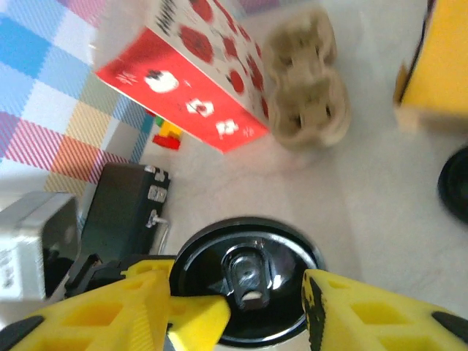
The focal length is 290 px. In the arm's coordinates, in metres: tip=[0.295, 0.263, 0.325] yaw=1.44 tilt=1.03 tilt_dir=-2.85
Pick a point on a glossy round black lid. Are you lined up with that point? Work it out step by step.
Glossy round black lid: at (251, 259)
Going straight down, the gripper lands at: (390, 303)
Offset right in the picture ≈ -0.027 m
Offset up in the picture ≈ 0.018 m
Picture right, in the arm's axes = (cos(yaw), sin(yaw)) = (cos(1.44), sin(1.44)) = (0.130, 0.991)
Picture up, in the arm's axes = (-sin(yaw), cos(yaw)) = (-0.991, 0.130)
Move = offset right × picture right + offset up × picture up = -0.027 × (0.130, 0.991) + 0.018 × (-0.991, 0.130) = (-0.021, -0.024) m
Goal = tip + move = (0.295, 0.263) + (-0.021, -0.024) = (0.274, 0.239) m
Length of the move = √((-0.021)² + (-0.024)²) = 0.032 m
Lined up (within 0.02 m)? 0.032 ≥ 0.02, so no
